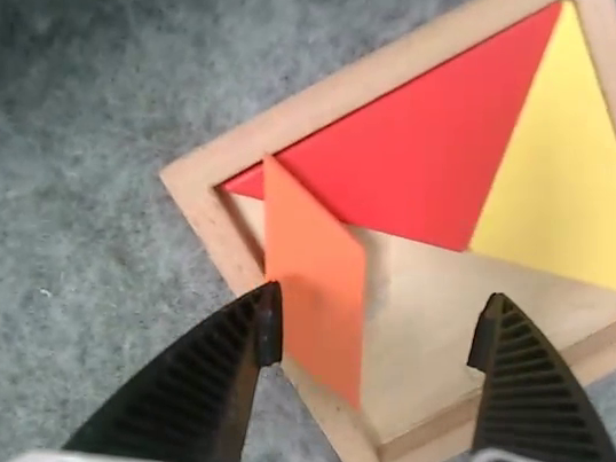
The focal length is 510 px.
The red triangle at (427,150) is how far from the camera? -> 0.140 metres
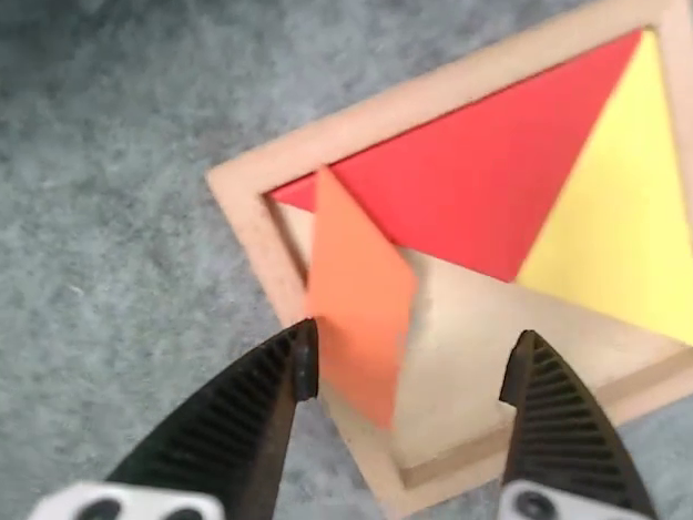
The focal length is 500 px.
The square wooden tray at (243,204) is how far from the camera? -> 0.126 metres
